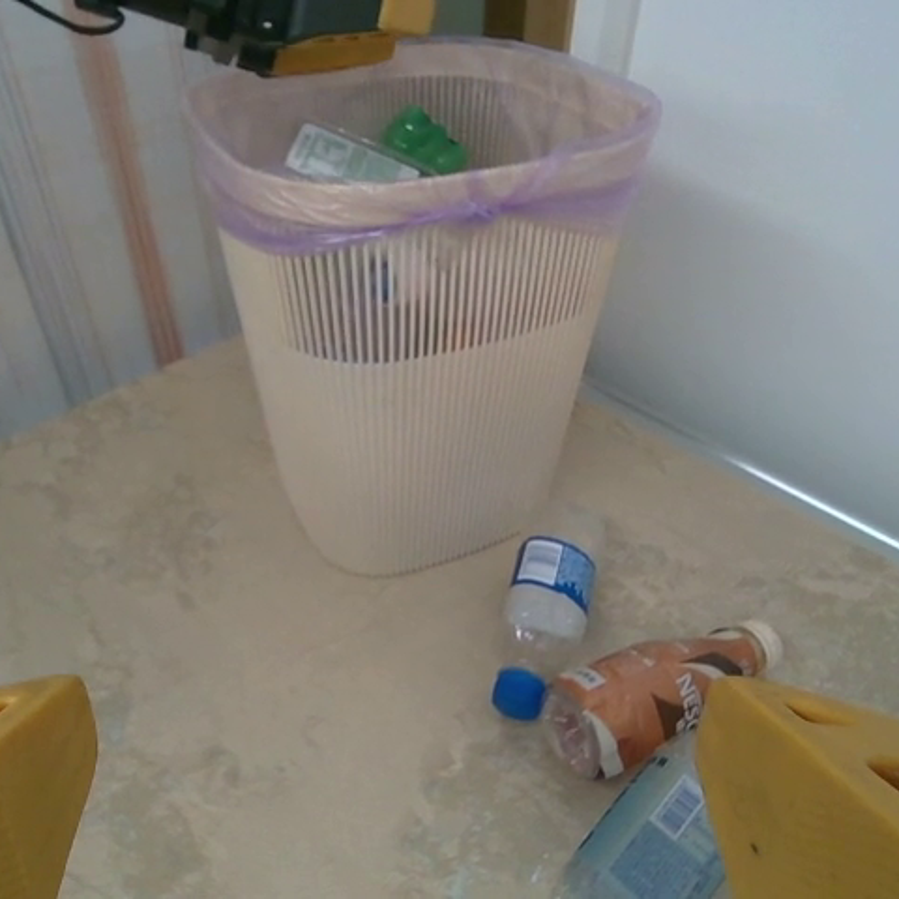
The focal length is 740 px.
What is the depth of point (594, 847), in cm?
35.1
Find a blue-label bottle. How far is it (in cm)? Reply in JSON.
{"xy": [551, 592], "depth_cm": 46.8}
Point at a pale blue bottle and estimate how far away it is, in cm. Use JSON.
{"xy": [641, 854], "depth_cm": 34.6}
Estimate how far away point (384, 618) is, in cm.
51.7
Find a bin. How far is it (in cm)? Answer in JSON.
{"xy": [424, 356], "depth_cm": 41.2}
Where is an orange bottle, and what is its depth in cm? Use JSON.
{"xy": [647, 697], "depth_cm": 40.5}
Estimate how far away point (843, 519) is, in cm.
60.4
